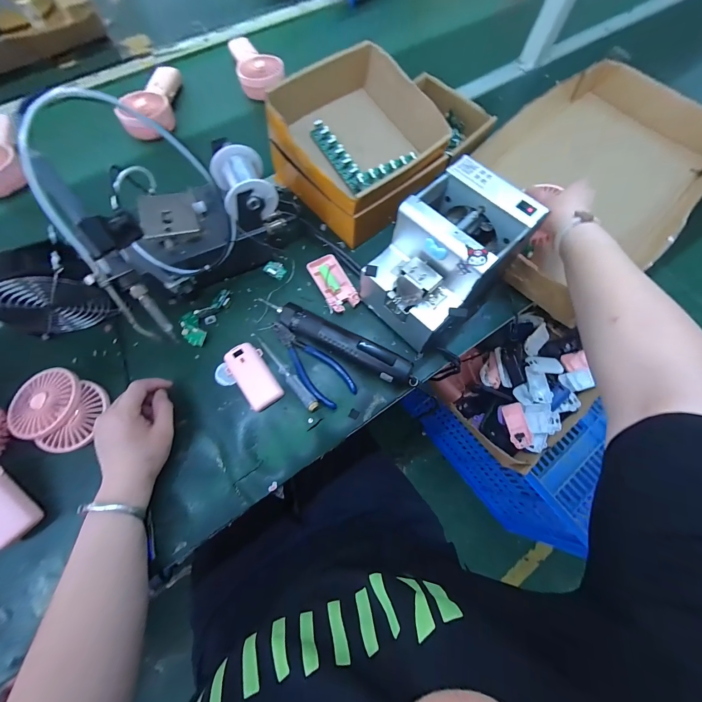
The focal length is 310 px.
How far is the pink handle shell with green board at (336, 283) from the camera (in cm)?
46.9
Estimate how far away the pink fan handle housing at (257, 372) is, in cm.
41.3
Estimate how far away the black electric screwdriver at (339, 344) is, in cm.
42.1
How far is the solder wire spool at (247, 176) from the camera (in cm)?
40.4
